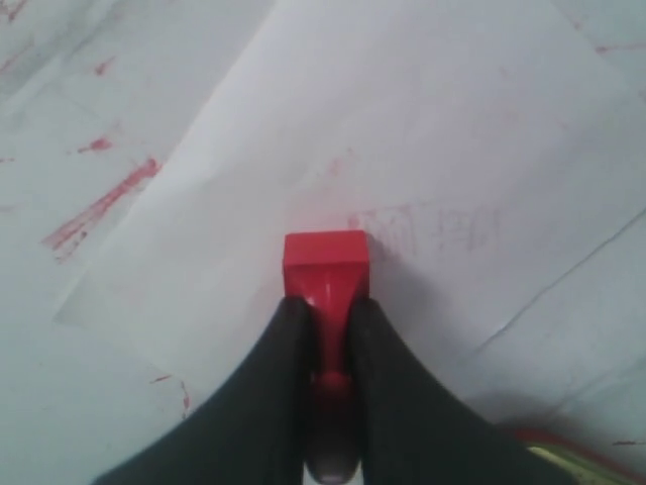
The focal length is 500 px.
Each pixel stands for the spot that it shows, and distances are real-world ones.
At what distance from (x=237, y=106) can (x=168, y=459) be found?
0.067 m

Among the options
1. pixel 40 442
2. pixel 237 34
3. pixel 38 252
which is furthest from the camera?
pixel 40 442

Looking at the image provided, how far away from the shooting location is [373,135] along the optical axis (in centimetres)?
10.6

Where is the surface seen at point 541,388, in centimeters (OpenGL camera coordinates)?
(6.0, -4.6, -13.6)

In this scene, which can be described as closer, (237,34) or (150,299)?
(237,34)

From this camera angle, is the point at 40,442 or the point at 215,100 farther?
the point at 40,442

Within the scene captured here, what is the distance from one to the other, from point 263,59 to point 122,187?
0.139ft

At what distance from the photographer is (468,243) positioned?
0.117 metres

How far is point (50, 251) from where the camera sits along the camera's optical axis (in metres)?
0.117

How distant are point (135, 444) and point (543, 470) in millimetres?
120

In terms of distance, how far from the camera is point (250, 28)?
0.315ft

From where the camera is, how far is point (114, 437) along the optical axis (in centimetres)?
14.1

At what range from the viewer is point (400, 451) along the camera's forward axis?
0.209ft

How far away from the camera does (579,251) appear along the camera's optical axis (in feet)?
0.386

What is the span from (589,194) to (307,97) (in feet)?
0.217

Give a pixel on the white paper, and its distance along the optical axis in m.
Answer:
[403, 132], 0.106 m

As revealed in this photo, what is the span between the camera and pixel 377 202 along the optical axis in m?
0.113

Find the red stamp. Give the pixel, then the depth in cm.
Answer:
[325,261], 10.9 cm

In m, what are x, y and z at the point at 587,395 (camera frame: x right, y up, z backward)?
(0.073, -0.048, -0.137)
